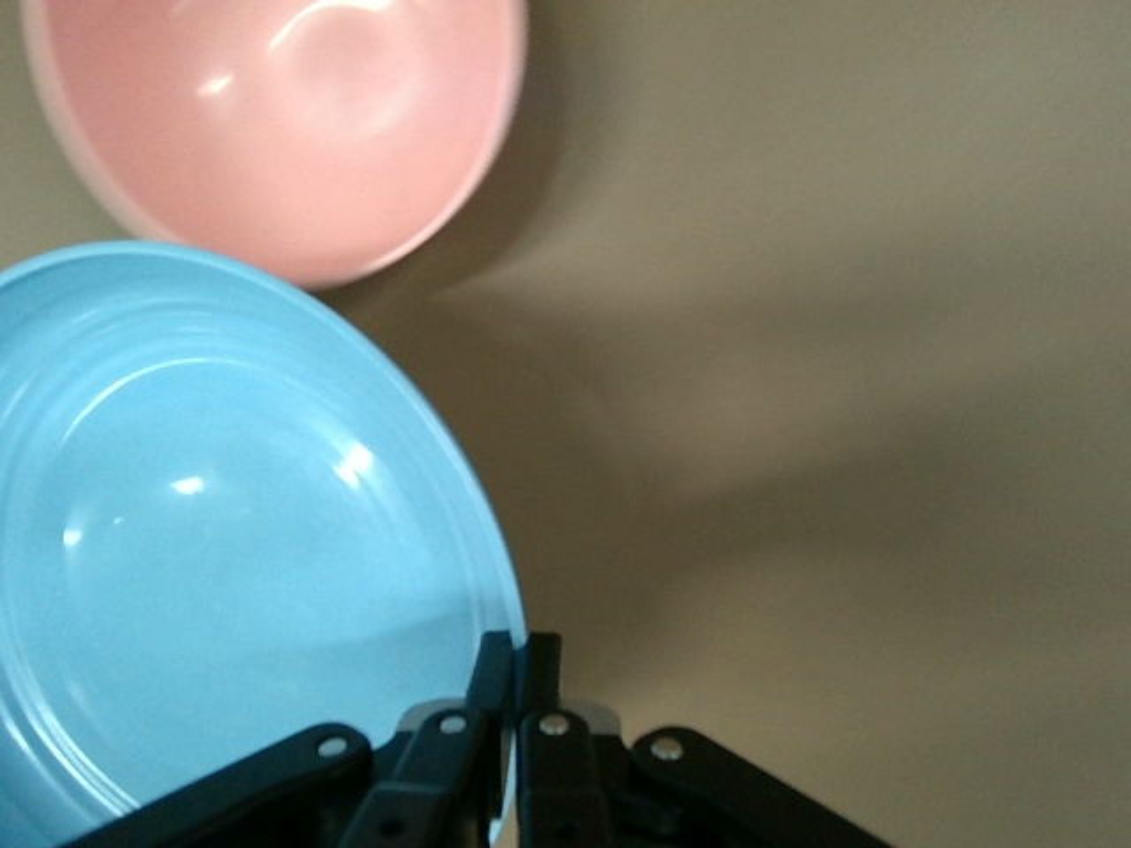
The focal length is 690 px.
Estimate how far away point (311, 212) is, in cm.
23.3
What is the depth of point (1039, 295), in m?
0.237
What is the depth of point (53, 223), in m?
0.258
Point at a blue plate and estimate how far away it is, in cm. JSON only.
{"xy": [253, 552], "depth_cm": 17.6}
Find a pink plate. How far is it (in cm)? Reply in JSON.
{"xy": [301, 140], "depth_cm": 23.6}
